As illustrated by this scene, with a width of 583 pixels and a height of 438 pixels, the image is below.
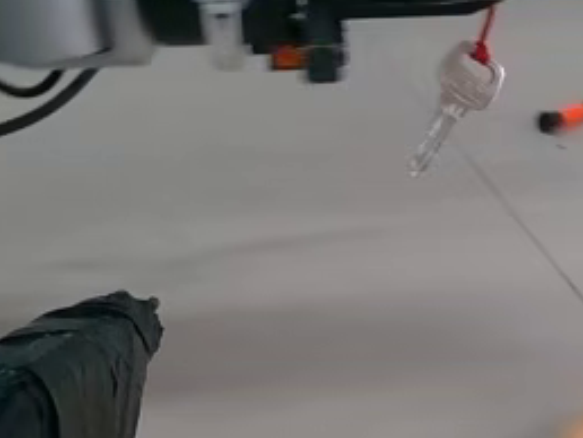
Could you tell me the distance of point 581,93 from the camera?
0.67 m

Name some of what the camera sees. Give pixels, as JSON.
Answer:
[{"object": "small key", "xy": [446, 127]}]

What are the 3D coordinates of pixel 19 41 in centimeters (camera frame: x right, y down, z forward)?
(-9.3, -6.0, 31.4)

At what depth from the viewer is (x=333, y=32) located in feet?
1.04

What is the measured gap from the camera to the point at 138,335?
101mm

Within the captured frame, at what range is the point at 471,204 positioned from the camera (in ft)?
1.71

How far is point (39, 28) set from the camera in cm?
31.2

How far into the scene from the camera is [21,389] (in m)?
0.07

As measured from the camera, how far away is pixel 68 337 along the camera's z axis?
0.283 feet

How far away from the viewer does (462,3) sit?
1.046 feet

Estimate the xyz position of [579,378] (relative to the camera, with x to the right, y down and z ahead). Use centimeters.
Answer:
(13.0, 7.2, 39.1)
